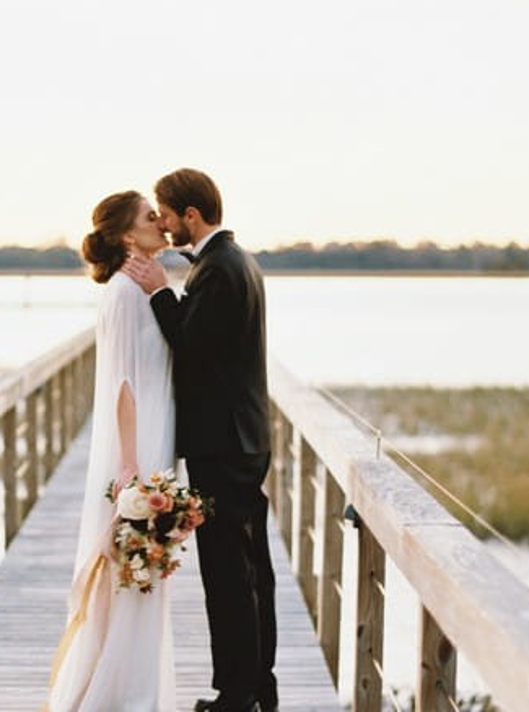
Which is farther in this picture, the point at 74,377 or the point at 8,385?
the point at 74,377

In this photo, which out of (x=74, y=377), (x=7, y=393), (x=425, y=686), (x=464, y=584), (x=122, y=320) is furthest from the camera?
(x=74, y=377)

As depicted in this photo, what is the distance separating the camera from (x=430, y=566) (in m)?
2.77

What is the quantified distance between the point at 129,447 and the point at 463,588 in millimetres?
1932

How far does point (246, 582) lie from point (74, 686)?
0.63m

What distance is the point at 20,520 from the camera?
906 cm

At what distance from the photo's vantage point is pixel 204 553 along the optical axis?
4.26 meters

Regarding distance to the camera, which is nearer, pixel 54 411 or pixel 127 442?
pixel 127 442

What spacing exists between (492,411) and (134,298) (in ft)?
74.9

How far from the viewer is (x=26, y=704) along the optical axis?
15.0 ft

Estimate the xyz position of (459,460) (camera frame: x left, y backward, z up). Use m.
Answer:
(-2.51, -18.33, -1.34)

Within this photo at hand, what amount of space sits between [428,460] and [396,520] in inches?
613

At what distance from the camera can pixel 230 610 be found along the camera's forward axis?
4.23m

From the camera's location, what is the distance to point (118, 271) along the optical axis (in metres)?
4.26

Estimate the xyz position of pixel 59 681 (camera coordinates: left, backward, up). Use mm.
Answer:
(636, -4329, -1011)

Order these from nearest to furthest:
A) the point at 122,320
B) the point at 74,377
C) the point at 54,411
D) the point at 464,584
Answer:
the point at 464,584
the point at 122,320
the point at 54,411
the point at 74,377

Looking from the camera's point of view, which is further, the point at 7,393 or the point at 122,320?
the point at 7,393

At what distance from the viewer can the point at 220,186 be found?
4.26m

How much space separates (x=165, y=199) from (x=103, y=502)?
0.95m

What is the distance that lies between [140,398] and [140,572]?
52cm

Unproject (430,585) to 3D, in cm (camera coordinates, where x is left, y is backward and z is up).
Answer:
(-32, -278, -45)

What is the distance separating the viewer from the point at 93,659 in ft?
14.1

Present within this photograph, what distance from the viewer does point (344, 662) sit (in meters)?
8.91
